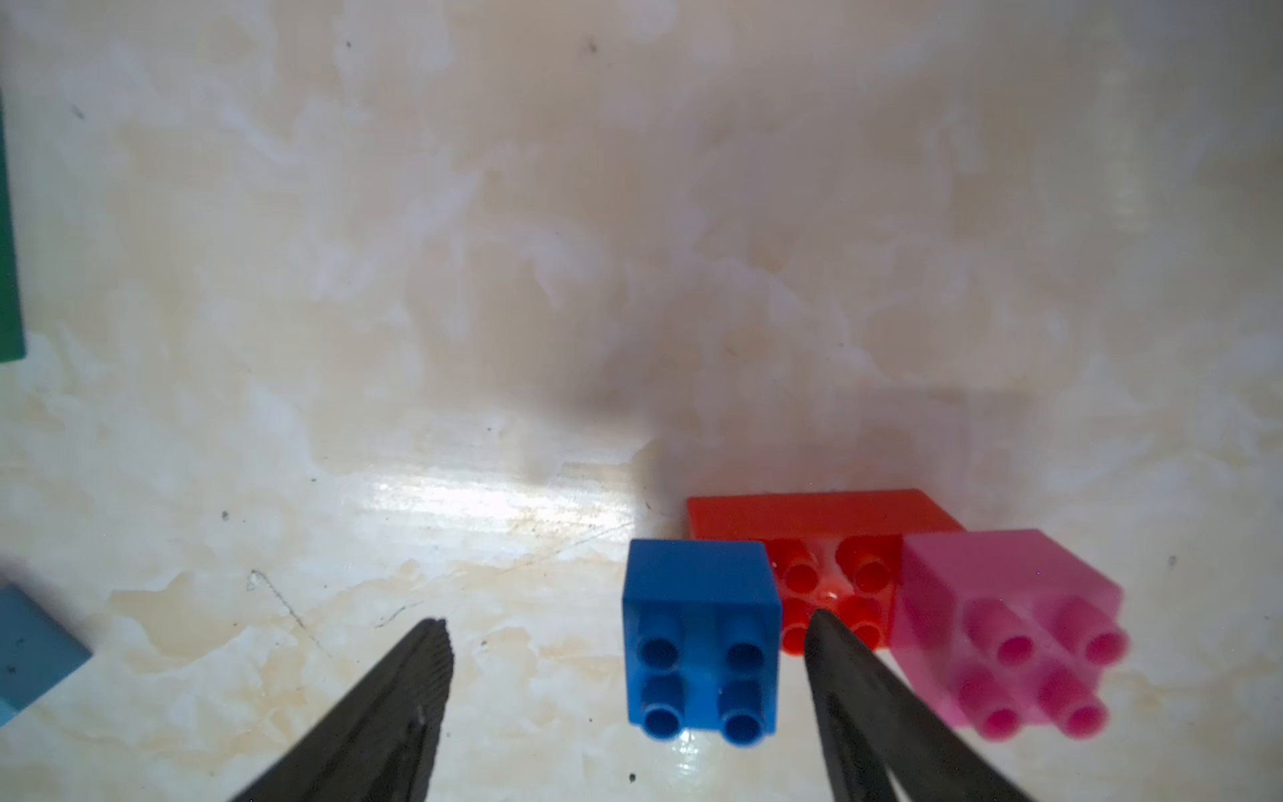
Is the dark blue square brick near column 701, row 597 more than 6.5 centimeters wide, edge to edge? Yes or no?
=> No
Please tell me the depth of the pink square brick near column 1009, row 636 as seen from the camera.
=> 8.3 centimeters
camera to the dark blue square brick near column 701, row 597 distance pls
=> 9.0 centimeters
